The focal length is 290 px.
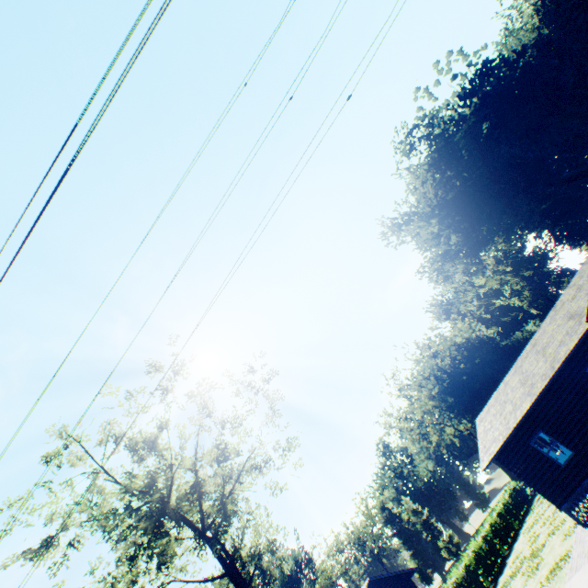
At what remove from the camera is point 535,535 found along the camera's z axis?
23.0 m

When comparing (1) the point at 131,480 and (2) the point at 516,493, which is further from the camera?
(2) the point at 516,493

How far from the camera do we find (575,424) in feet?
50.7

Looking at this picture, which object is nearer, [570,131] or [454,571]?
[454,571]

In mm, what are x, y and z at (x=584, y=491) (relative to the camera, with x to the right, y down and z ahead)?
(14913, 10107, 15078)

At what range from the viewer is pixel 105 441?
19125mm

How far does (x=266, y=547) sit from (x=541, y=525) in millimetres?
21610

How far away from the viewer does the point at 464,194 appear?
38.7 meters

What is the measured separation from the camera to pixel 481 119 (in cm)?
3144

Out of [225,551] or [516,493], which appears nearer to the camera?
[225,551]

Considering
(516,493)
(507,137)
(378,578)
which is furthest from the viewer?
(516,493)

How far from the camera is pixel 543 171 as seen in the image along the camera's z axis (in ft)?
96.5

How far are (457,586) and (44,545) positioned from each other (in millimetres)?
29347

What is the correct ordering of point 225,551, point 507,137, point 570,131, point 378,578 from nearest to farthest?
point 225,551, point 378,578, point 507,137, point 570,131

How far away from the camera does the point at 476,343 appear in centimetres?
4444

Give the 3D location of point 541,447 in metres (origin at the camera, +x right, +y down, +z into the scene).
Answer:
(17.78, 11.05, 21.11)

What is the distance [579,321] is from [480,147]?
2803cm

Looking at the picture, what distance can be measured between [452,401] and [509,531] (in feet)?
46.7

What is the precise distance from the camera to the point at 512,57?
144ft

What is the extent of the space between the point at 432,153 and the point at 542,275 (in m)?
44.6

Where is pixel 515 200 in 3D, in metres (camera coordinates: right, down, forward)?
(26.44, -11.11, 35.03)

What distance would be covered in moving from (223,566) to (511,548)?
27.4 m

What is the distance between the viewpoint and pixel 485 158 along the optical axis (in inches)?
1356
